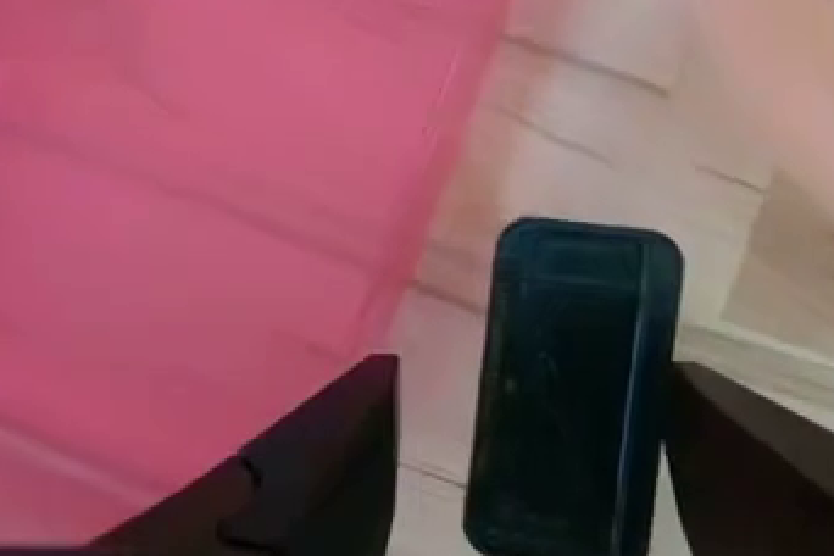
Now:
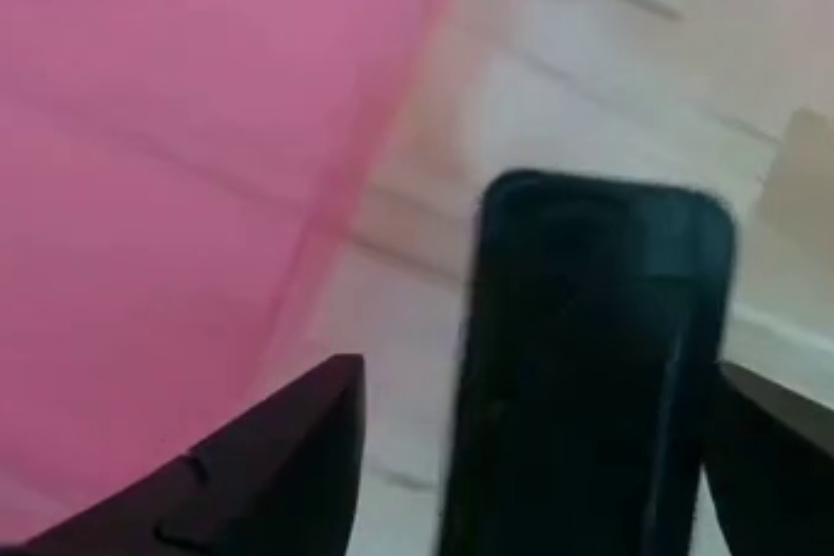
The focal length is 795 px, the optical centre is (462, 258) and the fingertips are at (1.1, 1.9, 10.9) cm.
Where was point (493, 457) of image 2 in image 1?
[503, 422]
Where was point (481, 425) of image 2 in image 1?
[498, 400]
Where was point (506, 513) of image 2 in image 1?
[511, 461]
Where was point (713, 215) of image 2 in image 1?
[666, 247]
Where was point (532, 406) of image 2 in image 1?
[533, 395]
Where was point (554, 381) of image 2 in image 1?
[547, 368]
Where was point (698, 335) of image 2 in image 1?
[656, 338]
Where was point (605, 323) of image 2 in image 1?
[583, 324]
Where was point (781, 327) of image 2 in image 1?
[772, 344]
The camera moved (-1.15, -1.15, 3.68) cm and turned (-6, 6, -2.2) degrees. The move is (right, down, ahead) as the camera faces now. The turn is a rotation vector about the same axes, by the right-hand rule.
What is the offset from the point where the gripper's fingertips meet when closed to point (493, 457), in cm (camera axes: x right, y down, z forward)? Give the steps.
Same point in image 1: (503, 422)
Lens distortion: small
Without the rotation = (503, 422) rotated by (6, -6, 2.2) degrees = (415, 337)
Disparity in y = 337 - 457 = -120 px
Pixels from centre = 337 - 258 = 79 px
Depth = (focal length × move down - pixels from centre × move ahead) / disparity = (795 × (-1.15) - 79 × 3.68) / (-120) = (-914.25 - 290.72) / (-120) = -1204.97 / (-120) = 10.0 cm
Right of the camera = (x - centre x) × depth / focal length = (493 - 462) × 10.0 / 795 = 0.4 cm
Down from the camera = (y - centre y) × depth / focal length = (457 - 258) × 10.0 / 795 = 2.5 cm
Offset = (right, down, depth) - fingertips = (0.4, 2.5, 10.0) - (1.1, 1.9, 10.9) = (-0.7, 0.6, -0.9) cm
Is that point where the fingertips would close? yes
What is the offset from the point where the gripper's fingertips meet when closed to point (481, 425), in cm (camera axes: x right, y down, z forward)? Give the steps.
Same point in image 1: (498, 400)
Lens distortion: small
Without the rotation = (498, 400) rotated by (6, -6, 2.2) degrees = (411, 315)
Disparity in y = 315 - 425 = -110 px
Pixels from centre = 315 - 258 = 57 px
Depth = (focal length × move down - pixels from centre × move ahead) / disparity = (795 × (-1.15) - 57 × 3.68) / (-110) = (-914.25 - 209.76) / (-110) = -1124.01 / (-110) = 10.2 cm
Right of the camera = (x - centre x) × depth / focal length = (481 - 462) × 10.2 / 795 = 0.2 cm
Down from the camera = (y - centre y) × depth / focal length = (425 - 258) × 10.2 / 795 = 2.1 cm
Offset = (right, down, depth) - fingertips = (0.2, 2.1, 10.2) - (1.1, 1.9, 10.9) = (-0.9, 0.2, -0.7) cm
Is that point where the fingertips would close? yes
